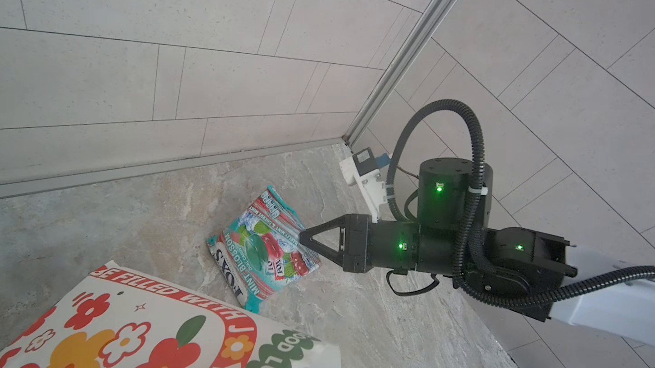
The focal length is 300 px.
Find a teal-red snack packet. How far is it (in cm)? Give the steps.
Location: (262, 260)
Endpoints: (225, 278), (300, 221)
Apparent span = √((300 − 225)² + (278 − 221)²) = 94 px
Physical span ≈ 14.2 cm
Distance = focal length × physical span / apparent span = 300 × 14.2 / 94 = 45.3 cm
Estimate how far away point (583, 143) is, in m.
0.563
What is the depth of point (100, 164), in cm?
49.6
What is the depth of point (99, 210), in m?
0.446
